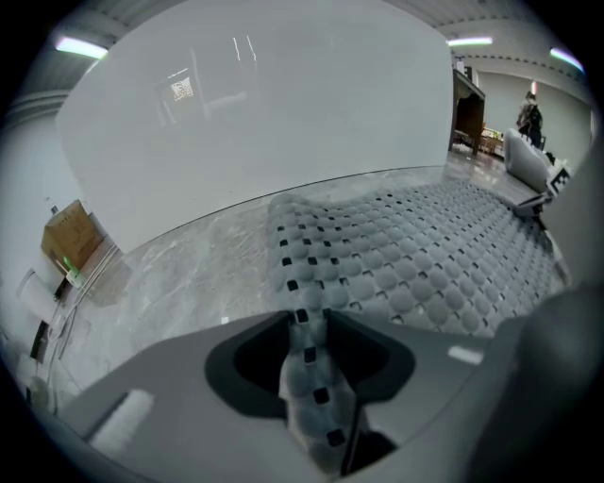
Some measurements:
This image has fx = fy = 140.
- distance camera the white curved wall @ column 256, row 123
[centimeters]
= 24.2
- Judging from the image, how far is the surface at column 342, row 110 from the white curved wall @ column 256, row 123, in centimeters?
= 19.9
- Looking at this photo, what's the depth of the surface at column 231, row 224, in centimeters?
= 27.0
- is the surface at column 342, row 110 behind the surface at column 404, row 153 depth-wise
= no
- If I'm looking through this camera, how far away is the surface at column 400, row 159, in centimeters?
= 37.2
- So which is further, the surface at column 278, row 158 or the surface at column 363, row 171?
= surface at column 363, row 171
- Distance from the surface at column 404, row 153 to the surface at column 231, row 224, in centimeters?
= 53.3
